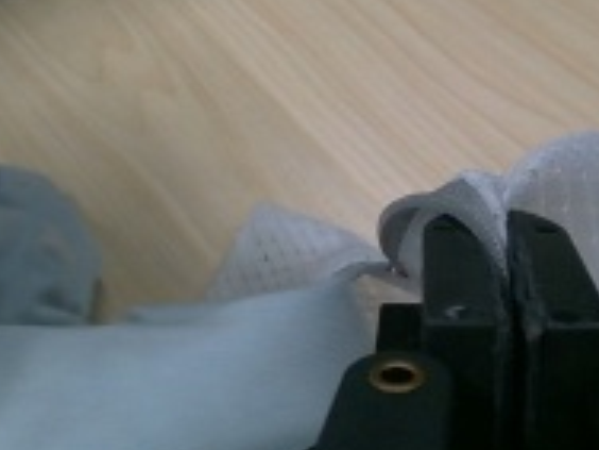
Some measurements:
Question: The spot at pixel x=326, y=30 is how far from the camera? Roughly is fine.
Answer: ~33cm

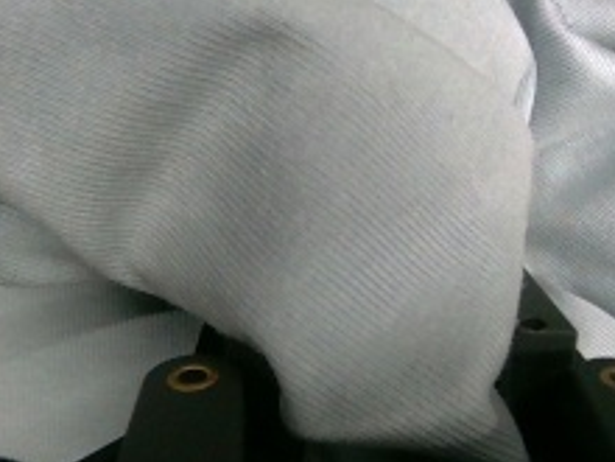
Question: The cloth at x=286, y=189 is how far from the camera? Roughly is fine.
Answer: ~7cm

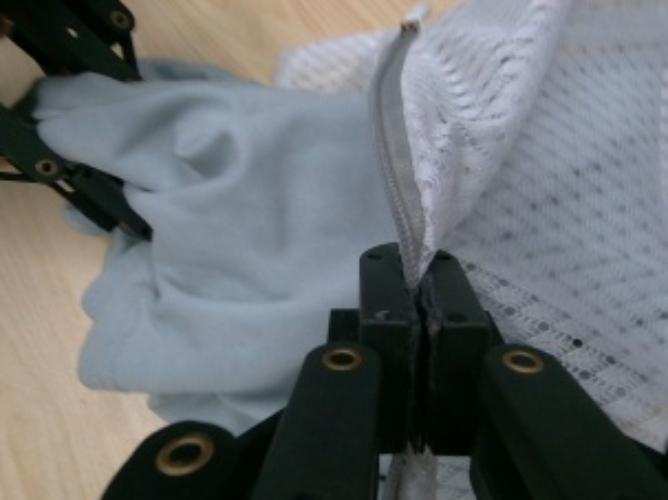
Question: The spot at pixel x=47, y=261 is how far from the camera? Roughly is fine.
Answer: ~21cm

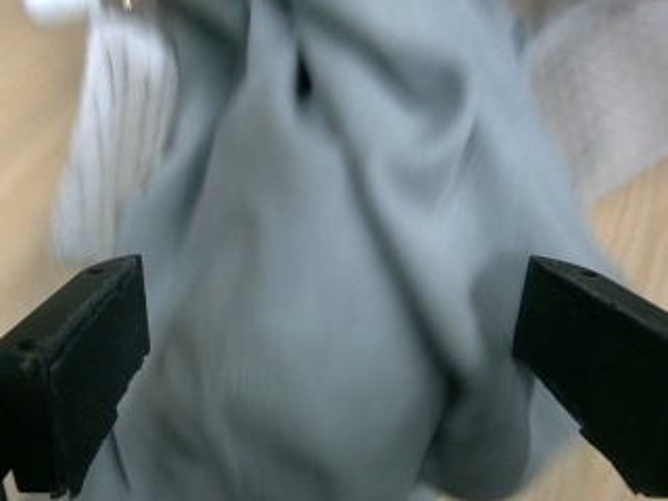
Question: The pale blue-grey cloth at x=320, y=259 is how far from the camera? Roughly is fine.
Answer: ~8cm

